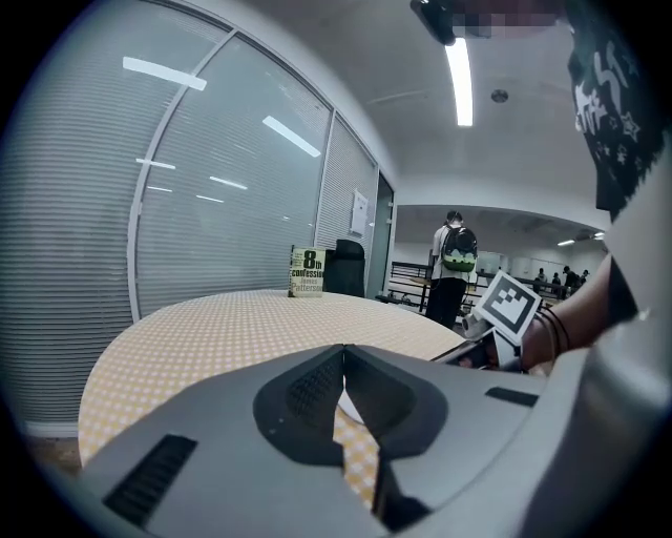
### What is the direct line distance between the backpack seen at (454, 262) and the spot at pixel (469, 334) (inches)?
54

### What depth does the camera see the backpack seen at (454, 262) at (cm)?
123

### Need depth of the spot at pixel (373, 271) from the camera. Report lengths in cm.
250

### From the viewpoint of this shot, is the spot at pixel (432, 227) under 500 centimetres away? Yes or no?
Yes

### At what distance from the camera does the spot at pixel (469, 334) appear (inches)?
7

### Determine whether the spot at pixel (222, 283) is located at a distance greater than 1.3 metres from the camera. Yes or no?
No

